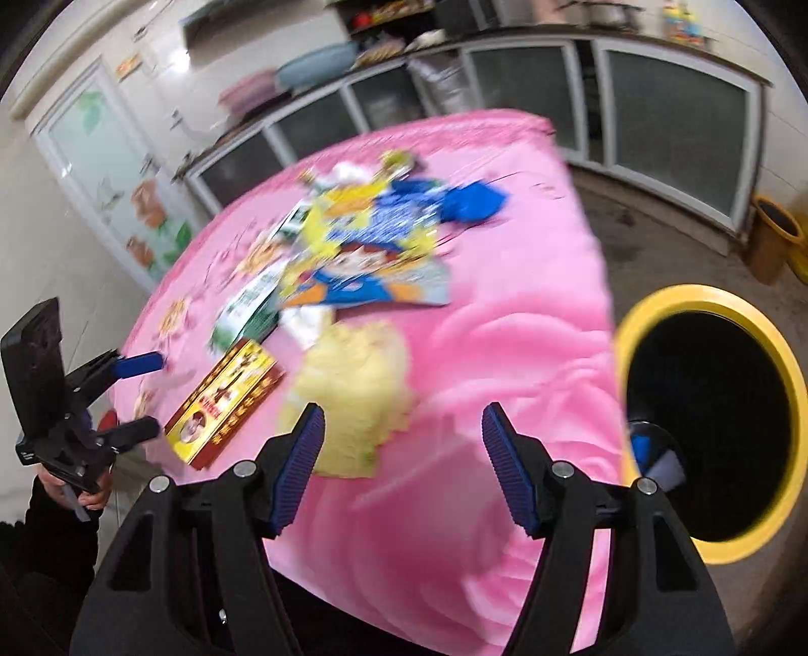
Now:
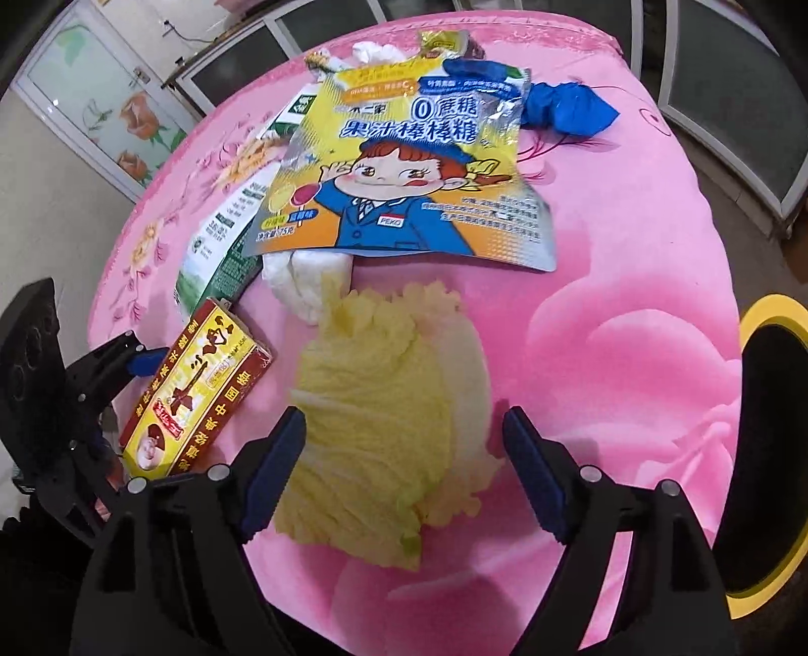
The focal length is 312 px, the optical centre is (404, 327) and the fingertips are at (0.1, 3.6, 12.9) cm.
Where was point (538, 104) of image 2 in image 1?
[448, 205]
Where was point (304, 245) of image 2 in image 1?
[307, 302]
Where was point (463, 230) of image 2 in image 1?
[394, 288]
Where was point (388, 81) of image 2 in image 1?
[357, 198]
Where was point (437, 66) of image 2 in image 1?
[388, 185]
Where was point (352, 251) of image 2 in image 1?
[334, 304]
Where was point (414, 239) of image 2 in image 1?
[368, 295]
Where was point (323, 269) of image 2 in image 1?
[317, 315]
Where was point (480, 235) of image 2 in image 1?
[404, 289]
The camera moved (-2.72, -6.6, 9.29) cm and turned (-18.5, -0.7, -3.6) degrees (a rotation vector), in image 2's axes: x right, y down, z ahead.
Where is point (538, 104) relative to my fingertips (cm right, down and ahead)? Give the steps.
Match in image 1: (448, 205)
Lens distortion: too large to triangulate
Estimated depth: about 15.7 cm
Right of the camera: about 9.1 cm
Down from the camera: about -15.2 cm
Offset = (right, down, depth) - fingertips = (9.1, -15.2, 15.7) - (0.1, 3.6, 12.9) = (9.0, -18.8, 2.8) cm
Between the fingers? no
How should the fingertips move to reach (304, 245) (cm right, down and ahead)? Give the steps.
Match in image 1: (307, 302)
Lens distortion: small
Without the rotation = (307, 302) rotated by (18.5, 0.7, 3.6) degrees = (308, 188)
Disparity in y = 188 - 245 = -57 px
Pixels from centre = 188 - 327 = -139 px
Depth = (focal length * move down - pixels from centre * move ahead) / disparity = (312 * (-6.6) - (-139) * 9.29) / (-57) = (-2059.2 - (-1291.31)) / (-57) = -767.89 / (-57) = 13.5 cm
Right of the camera: about -4.6 cm
Down from the camera: about -3.8 cm
Offset = (right, down, depth) - fingertips = (-4.6, -3.8, 13.5) - (0.1, 3.6, 12.9) = (-4.7, -7.4, 0.6) cm
Between the fingers? no
